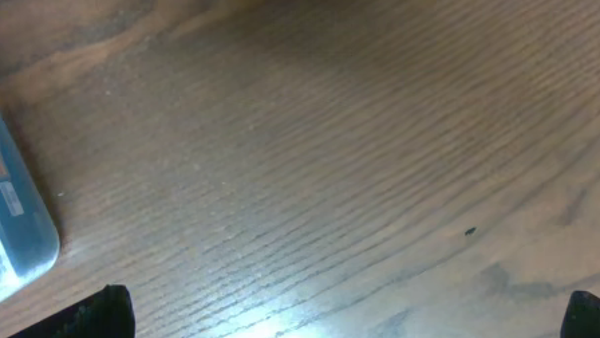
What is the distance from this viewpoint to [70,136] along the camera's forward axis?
0.745 ft

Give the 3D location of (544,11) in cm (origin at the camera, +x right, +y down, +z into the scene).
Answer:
(12.9, -8.3, 21.5)

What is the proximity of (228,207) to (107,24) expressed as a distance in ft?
0.350

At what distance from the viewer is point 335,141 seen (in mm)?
224

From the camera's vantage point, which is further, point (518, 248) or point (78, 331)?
point (518, 248)

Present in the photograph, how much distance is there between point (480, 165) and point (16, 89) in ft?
0.775

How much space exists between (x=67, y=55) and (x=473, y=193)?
217mm

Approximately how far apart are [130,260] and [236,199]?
62mm

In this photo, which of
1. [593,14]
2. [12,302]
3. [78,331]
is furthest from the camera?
[12,302]

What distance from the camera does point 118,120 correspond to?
0.226 metres

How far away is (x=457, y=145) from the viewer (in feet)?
0.731

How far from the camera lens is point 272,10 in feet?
0.719

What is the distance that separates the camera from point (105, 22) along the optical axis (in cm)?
22.2

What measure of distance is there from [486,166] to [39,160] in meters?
0.228

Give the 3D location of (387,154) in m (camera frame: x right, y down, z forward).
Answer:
(0.046, -0.007, 0.224)

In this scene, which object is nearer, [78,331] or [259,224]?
[78,331]

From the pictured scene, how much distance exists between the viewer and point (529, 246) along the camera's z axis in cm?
22.7

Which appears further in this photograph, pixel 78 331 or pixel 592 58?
pixel 592 58

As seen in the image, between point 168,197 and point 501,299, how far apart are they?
0.187 m

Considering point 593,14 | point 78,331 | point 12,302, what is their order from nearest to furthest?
point 78,331, point 593,14, point 12,302

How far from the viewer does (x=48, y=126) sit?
8.93 inches

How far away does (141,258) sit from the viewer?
0.232m

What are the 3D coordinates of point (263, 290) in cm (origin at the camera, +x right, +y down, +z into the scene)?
(-1.9, 6.4, 23.2)
